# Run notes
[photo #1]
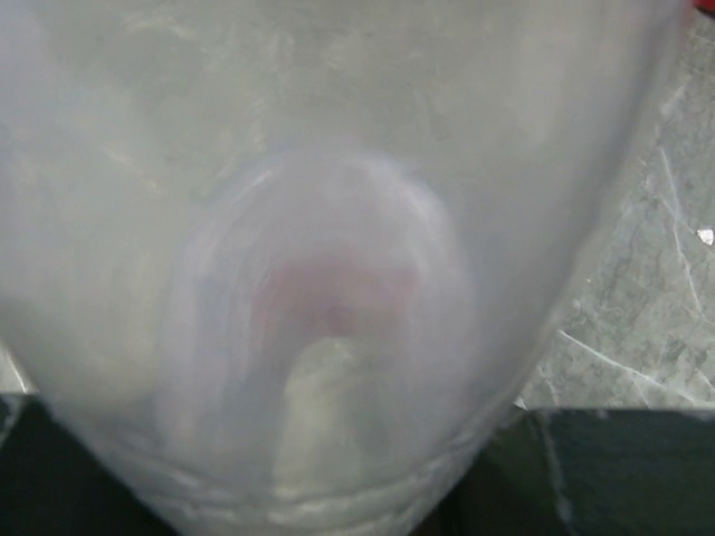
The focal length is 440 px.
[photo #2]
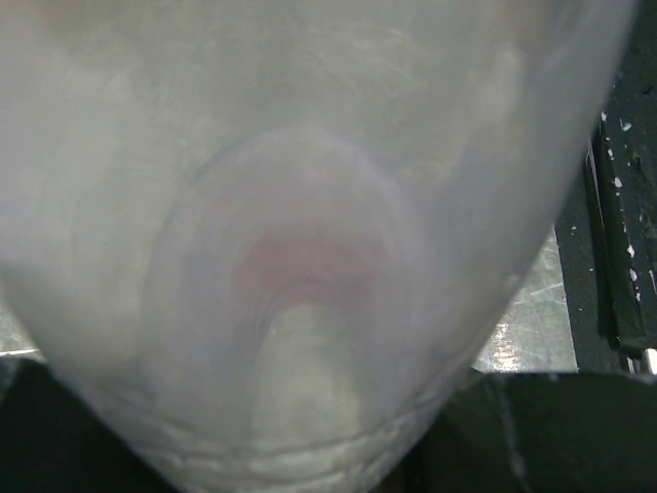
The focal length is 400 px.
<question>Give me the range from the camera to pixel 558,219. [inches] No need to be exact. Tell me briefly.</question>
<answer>Close to 9 in.</answer>
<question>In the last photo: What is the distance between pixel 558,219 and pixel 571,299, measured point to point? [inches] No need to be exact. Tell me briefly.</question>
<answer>About 2 in.</answer>
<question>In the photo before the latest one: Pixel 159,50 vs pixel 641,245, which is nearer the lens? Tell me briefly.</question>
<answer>Closer: pixel 641,245</answer>
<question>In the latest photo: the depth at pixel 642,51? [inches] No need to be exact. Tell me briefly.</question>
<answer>The camera is 9 in from pixel 642,51.</answer>
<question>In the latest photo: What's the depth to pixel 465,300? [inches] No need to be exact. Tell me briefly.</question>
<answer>Its depth is about 9 in.</answer>
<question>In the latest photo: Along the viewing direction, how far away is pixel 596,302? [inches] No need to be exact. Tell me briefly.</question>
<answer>About 9 in.</answer>
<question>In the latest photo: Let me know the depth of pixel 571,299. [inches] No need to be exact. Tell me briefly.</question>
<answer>Estimated at 9 in.</answer>
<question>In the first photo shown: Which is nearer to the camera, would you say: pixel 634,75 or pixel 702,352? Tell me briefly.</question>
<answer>It's pixel 702,352.</answer>
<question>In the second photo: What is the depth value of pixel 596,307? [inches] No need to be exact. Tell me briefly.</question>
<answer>9 in or so.</answer>
